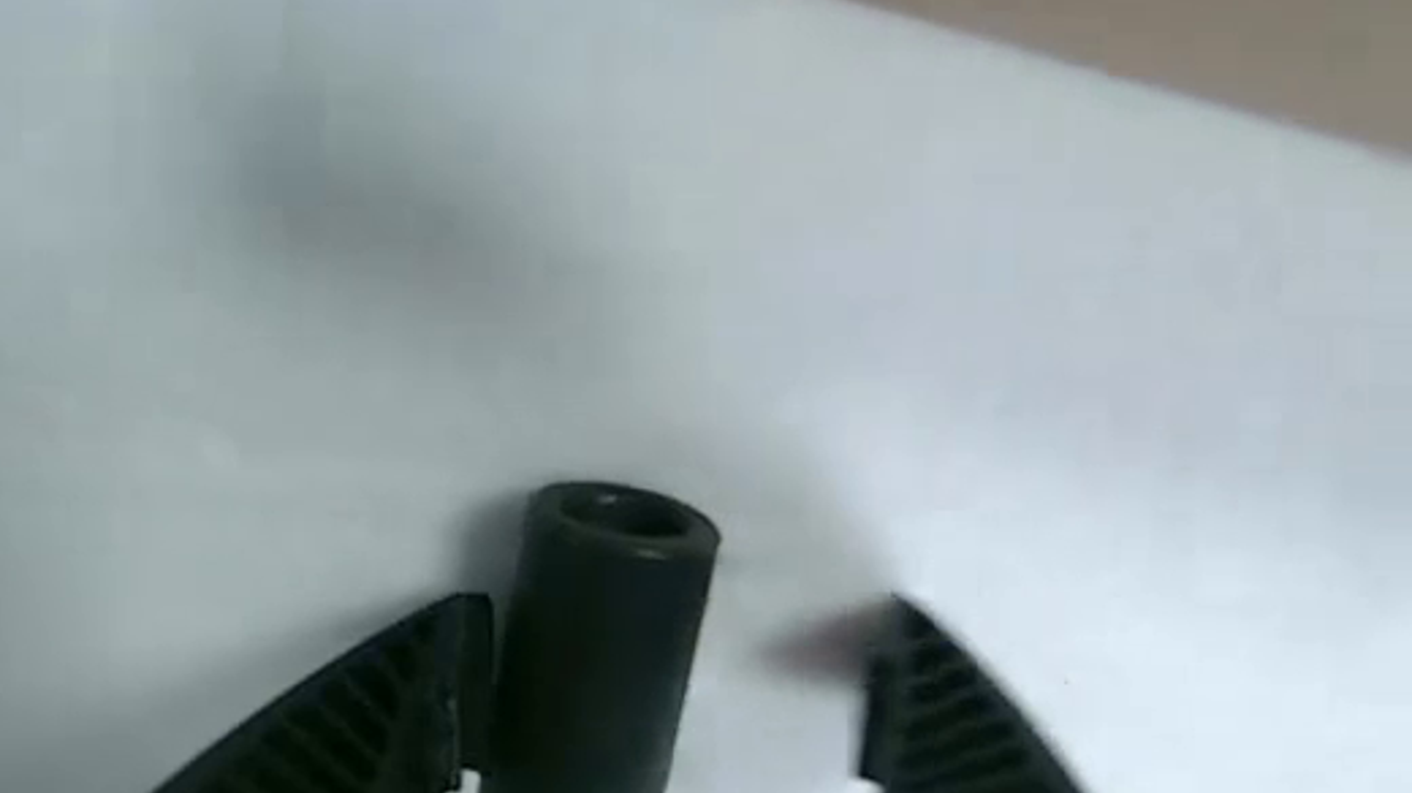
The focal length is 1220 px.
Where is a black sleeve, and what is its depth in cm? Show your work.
Position in the image: (598, 683)
Endpoints: (497, 667), (683, 704)
Apparent size = √((683 - 497)² + (704 - 667)²) = 190 px
Physical size ≈ 2.0 cm
Depth = focal length × physical size / apparent size = 1220 × 2.0 / 190 = 12.8 cm
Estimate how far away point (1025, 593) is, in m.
0.13
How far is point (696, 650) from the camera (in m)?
0.13
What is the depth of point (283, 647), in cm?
13.1
